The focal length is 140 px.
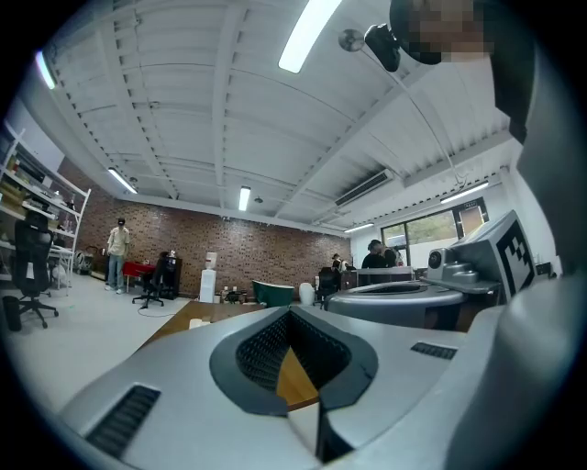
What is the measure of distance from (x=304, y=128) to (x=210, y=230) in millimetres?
3358

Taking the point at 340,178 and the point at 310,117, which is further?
the point at 340,178

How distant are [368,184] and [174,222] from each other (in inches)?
186.72

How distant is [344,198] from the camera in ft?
9.44

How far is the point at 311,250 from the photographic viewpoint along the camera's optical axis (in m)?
4.67

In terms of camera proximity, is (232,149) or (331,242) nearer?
(232,149)

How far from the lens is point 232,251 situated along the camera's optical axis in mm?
3633

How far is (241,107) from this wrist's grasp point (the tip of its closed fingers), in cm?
206.1

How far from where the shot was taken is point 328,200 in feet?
11.22

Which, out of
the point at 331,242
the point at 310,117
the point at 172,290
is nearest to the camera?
the point at 310,117

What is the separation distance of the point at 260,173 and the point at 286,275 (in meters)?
2.96

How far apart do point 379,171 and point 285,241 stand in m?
3.16

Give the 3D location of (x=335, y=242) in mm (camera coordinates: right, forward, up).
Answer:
(1631, 5171, -384)

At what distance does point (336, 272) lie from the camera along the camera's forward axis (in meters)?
3.80

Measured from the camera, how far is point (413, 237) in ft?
11.60

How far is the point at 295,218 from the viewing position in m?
4.62

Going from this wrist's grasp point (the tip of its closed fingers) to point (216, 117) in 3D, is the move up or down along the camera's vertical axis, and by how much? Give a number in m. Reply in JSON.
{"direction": "up", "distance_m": 1.416}

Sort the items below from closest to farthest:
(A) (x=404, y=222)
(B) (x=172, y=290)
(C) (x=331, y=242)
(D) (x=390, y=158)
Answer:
(D) (x=390, y=158) < (B) (x=172, y=290) < (A) (x=404, y=222) < (C) (x=331, y=242)

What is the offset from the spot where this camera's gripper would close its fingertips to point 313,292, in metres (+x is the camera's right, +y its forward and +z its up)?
(0.586, 3.696, -1.676)

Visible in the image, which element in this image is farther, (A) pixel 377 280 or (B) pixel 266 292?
(B) pixel 266 292

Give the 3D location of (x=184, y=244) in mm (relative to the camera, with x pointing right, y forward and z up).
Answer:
(-2865, 3135, -315)

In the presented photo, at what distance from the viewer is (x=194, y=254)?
3199 millimetres

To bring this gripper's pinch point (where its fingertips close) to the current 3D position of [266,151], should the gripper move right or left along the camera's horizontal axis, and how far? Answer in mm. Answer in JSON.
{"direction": "left", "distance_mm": 428}

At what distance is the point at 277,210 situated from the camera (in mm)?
4111

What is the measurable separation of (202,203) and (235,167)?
2.02 meters

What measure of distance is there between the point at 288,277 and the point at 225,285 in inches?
72.31

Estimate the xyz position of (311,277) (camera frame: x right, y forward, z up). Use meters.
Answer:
(0.616, 4.424, -1.484)
